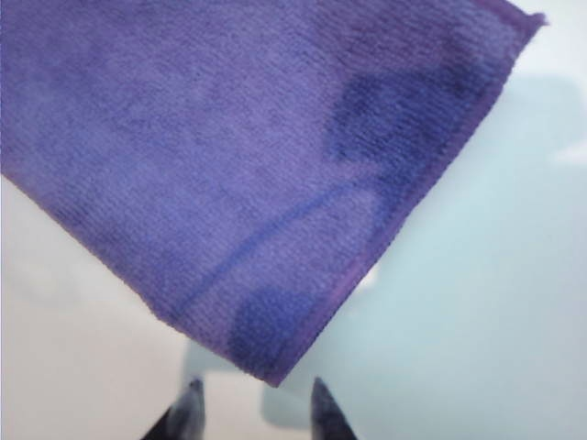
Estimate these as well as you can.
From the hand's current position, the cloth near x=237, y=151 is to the left.
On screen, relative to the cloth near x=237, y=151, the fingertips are lower.
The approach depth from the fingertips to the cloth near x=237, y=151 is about 8.4 cm.
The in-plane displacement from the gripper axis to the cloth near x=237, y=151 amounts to 1.6 cm left and 2.2 cm up.
